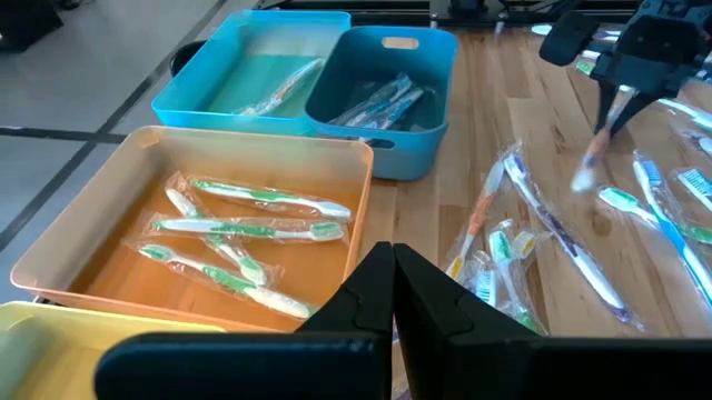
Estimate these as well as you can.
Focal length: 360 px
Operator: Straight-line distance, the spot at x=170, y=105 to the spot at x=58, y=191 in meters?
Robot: 1.672 metres.
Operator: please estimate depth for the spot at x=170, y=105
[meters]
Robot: 0.424 metres.
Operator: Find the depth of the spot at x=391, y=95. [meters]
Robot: 0.450 metres.
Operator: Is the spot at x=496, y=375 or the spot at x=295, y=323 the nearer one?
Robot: The spot at x=496, y=375.
